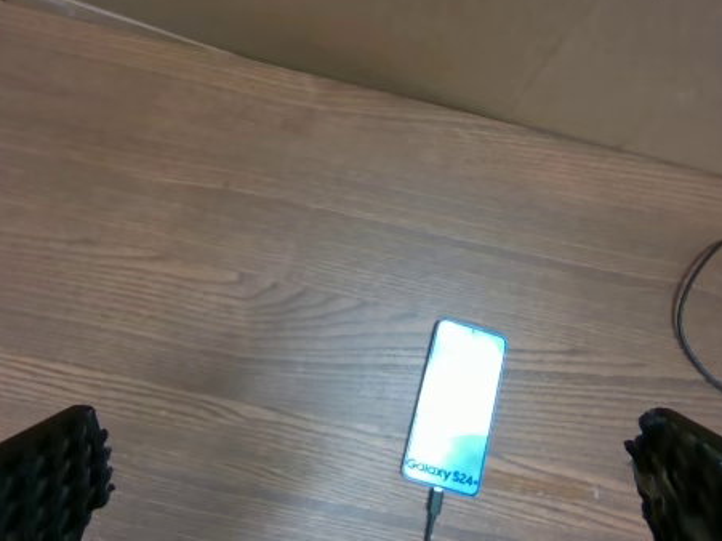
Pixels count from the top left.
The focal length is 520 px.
Q1. Measure the sideways offset of the phone @ (450, 426) from the jaws. I need it in metres.
A1. right 0.089

Q2. After a 0.1 m push forward along its pointing axis, is the end effector still shy of the phone @ (450, 426)? (Y/N)
A2. Y

